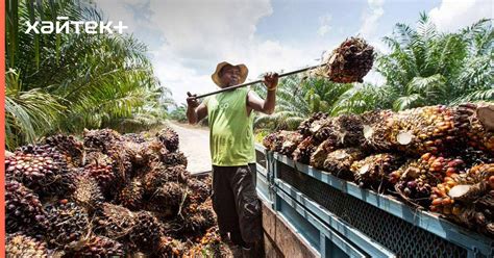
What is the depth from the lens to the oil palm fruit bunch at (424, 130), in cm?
152.2
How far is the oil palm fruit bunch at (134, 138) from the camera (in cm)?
407.0
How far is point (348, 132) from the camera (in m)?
2.143
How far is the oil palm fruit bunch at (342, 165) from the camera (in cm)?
195.4
